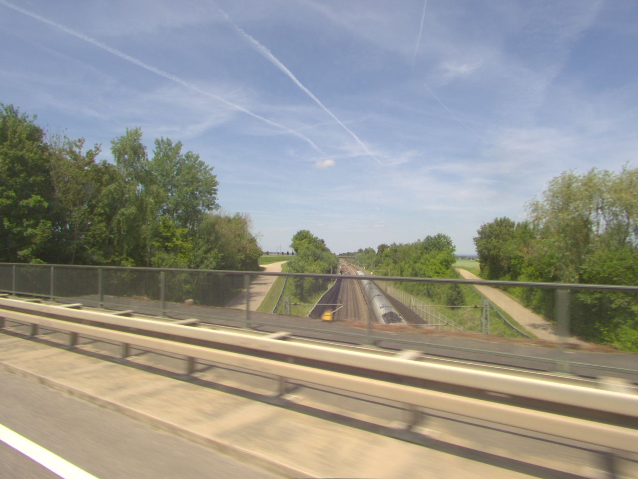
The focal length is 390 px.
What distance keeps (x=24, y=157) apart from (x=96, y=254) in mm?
6749

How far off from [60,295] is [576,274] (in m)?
31.1

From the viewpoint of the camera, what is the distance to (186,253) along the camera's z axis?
132 ft

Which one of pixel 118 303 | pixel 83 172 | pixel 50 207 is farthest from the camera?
pixel 83 172

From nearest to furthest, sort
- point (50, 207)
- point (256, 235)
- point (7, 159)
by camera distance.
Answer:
point (7, 159) < point (50, 207) < point (256, 235)

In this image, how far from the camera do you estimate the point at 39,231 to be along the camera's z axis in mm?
18863

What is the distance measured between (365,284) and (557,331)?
109 feet

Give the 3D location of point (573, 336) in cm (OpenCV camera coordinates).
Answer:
(2043, 747, 3062)

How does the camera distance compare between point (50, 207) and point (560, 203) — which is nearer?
point (50, 207)

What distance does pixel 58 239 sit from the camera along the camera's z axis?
76.8ft

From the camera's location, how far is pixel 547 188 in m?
31.5

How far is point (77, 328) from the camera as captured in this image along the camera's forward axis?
519cm

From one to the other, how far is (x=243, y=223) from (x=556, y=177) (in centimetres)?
4793

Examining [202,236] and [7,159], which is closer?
[7,159]

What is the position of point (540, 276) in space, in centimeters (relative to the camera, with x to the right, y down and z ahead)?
(2467, 389, 4260)

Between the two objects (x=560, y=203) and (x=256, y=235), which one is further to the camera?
(x=256, y=235)

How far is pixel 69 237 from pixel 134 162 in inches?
247

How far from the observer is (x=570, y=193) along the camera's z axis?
27.0 m

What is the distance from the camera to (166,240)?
40.2 m

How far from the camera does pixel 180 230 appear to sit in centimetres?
4064

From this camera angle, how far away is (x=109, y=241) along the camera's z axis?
88.0 ft

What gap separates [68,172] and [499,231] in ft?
182

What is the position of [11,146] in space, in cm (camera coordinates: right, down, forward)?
(-1488, -432, 1960)
